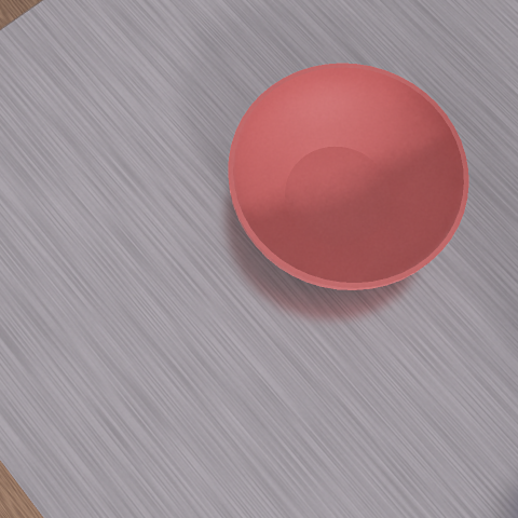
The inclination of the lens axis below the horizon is 74°.
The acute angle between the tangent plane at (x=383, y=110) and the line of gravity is 44°.
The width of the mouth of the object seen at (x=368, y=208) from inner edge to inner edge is 9.2 centimeters.
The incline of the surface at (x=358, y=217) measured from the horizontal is 0°.
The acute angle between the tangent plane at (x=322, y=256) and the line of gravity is 59°.
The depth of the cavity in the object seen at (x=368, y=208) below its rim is 2.8 centimeters.
